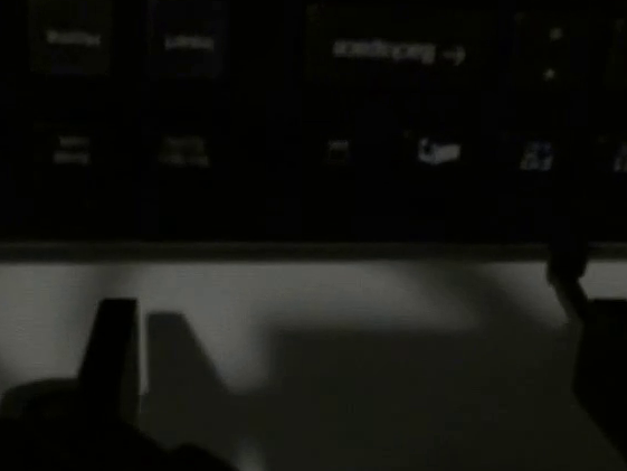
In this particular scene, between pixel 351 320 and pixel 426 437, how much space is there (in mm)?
38

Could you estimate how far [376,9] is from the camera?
0.142 meters

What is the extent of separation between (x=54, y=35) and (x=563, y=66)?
0.294 feet

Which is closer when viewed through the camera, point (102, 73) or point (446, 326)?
point (102, 73)

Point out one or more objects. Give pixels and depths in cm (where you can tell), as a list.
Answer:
- cord [567, 269]
- keyboard [150, 53]: 13.4 cm

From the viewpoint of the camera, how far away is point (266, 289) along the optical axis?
17.6 centimetres

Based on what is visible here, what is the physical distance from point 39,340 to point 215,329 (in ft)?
0.123

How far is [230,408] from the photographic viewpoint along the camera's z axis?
0.603 feet

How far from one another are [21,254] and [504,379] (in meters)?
0.115

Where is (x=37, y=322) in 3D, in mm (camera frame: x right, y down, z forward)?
(-58, 18, 165)

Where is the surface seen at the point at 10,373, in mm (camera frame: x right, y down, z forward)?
(-64, 29, 167)

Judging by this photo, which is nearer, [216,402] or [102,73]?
[102,73]

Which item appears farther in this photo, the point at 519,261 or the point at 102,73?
the point at 519,261

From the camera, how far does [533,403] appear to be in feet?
0.672

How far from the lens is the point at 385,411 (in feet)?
0.638

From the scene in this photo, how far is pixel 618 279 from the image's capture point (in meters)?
0.198

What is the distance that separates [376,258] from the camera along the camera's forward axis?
0.596ft

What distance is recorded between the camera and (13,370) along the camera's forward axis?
0.549ft
